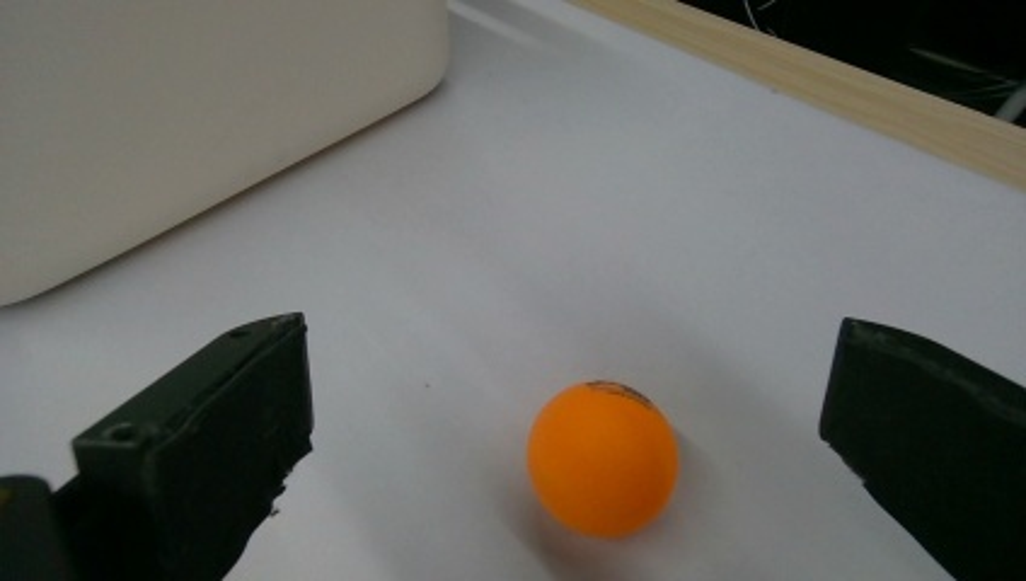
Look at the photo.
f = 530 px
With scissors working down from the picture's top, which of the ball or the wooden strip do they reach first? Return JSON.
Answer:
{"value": "the wooden strip"}
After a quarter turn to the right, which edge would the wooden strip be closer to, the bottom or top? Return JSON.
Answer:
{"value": "bottom"}
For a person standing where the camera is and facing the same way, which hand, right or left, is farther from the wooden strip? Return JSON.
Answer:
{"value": "left"}
